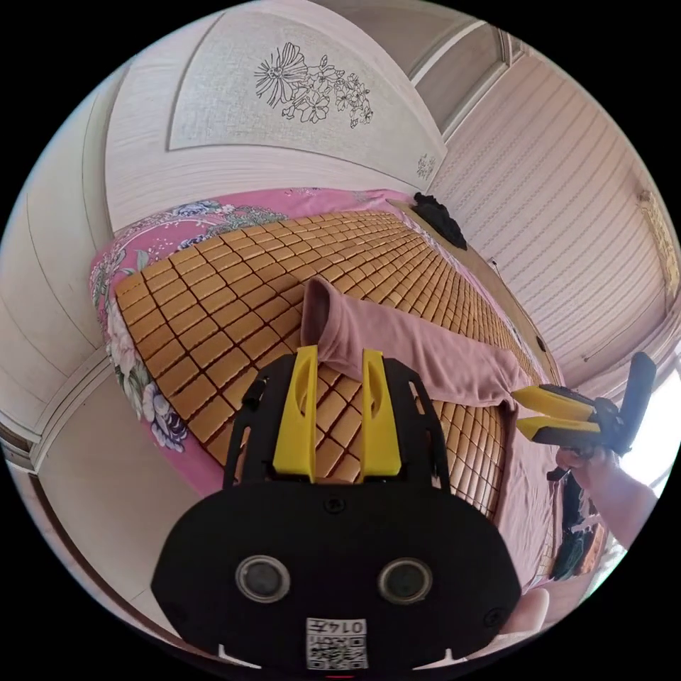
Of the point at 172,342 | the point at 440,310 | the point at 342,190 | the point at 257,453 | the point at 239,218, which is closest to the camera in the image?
the point at 257,453

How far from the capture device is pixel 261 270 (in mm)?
239

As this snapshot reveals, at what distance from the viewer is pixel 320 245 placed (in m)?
0.332

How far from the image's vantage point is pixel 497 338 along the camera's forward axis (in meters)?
0.510

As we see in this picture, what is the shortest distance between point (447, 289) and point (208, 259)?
54.8 centimetres

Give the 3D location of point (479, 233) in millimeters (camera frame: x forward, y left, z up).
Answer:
(1291, -1168, 973)

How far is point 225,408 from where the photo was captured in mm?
145

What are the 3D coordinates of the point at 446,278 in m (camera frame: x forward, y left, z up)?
(0.552, -0.324, 0.218)

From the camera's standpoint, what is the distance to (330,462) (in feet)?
0.517

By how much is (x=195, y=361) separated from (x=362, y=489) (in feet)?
0.569

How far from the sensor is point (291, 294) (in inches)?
9.44

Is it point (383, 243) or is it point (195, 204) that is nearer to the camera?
point (195, 204)

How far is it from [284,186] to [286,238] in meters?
0.288

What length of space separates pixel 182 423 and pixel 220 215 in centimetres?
34.9

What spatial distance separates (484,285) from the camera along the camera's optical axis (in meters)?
0.830

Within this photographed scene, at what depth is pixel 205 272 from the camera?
199mm

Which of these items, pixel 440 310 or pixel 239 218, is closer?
pixel 239 218

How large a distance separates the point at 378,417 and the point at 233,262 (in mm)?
257

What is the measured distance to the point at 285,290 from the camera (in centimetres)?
24.0

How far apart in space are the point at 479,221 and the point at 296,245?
1.773 meters

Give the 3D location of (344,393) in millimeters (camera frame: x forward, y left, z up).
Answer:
(200, -2, -45)

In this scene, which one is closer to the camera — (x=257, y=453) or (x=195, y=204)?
(x=257, y=453)

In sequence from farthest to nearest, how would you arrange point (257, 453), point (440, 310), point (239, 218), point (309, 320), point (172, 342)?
point (440, 310)
point (239, 218)
point (309, 320)
point (172, 342)
point (257, 453)
